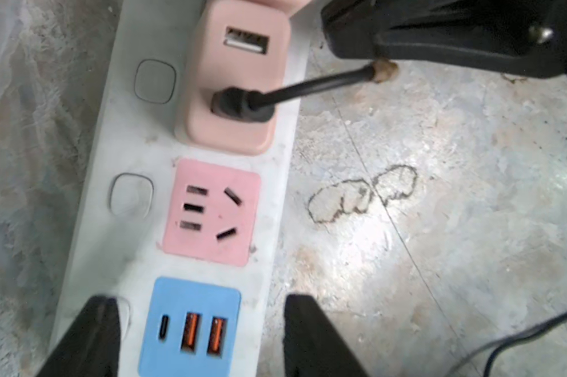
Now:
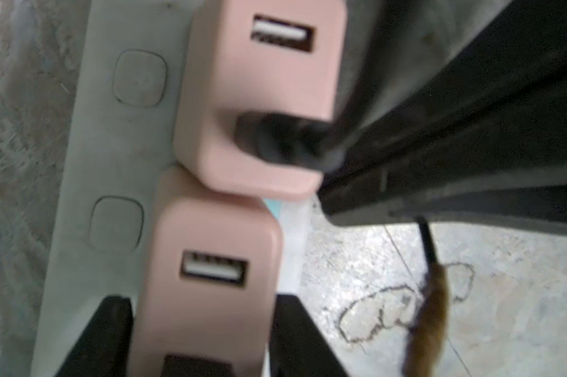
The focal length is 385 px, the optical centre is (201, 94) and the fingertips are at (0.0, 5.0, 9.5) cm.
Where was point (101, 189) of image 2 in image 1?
[144, 52]
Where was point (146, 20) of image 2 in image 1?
out of view
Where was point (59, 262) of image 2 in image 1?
[110, 106]
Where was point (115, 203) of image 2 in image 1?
[155, 64]
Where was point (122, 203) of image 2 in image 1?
[159, 65]
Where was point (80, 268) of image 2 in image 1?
[126, 112]
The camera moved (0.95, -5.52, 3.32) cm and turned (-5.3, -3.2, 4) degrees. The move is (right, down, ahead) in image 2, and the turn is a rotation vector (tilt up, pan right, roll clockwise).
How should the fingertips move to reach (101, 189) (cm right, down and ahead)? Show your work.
Match in image 1: (144, 52)
Lens distortion: small
With the camera's turn undone = (144, 52) rotated by (5.3, 3.2, -4) degrees = (161, 19)
Disparity in y = 19 - 189 = -170 px
Pixels from centre = 19 - 94 = -75 px
Depth = (focal length * move down - pixels from centre * move ahead) / disparity = (385 * (-5.52) - (-75) * 3.32) / (-170) = (-2125.2 - (-249)) / (-170) = -1876.2 / (-170) = 11.0 cm
Right of the camera = (x - centre x) * depth / focal length = (101 - 201) * 11.0 / 385 = -2.9 cm
Down from the camera = (y - centre y) * depth / focal length = (189 - 94) * 11.0 / 385 = 2.7 cm
Offset = (right, down, depth) - fingertips = (-2.9, 2.7, 11.0) - (0.0, 5.0, 9.5) = (-2.9, -2.3, 1.5) cm
Would the fingertips close on that exact spot? no
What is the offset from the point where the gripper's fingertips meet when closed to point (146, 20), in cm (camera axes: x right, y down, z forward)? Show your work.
Match in image 1: out of view, so can't triangulate
Depth by eye ≈ 11.4 cm
Right of the camera = (x - centre x) * depth / focal length = (146 - 201) * 11.4 / 385 = -1.6 cm
Down from the camera = (y - centre y) * depth / focal length = (20 - 94) * 11.4 / 385 = -2.2 cm
Offset = (right, down, depth) - fingertips = (-1.6, -2.2, 11.4) - (0.0, 5.0, 9.5) = (-1.6, -7.2, 1.9) cm
Would the fingertips close on that exact spot? no
